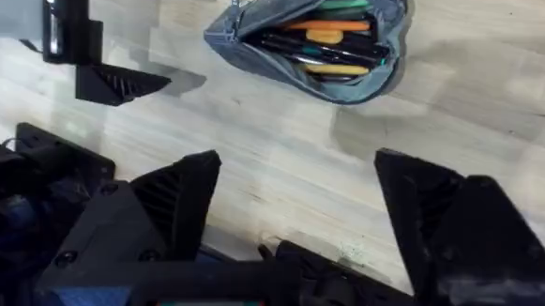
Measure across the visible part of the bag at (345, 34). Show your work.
Physical span: about 16.9 cm
Opposite edges: (253, 0), (400, 55)
Span in the image = sqrt((400 - 253)^2 + (55 - 0)^2) = 157 px
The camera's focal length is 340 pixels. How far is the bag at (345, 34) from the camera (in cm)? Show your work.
Depth = focal length * physical span / span in the image = 340 * 16.9 / 157 = 36.6 cm
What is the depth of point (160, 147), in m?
0.527
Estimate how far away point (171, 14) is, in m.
0.476
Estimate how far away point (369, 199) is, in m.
0.449
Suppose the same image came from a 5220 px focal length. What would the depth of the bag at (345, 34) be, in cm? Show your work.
Depth = focal length * physical span / span in the image = 5220 * 16.9 / 157 = 561.9 cm
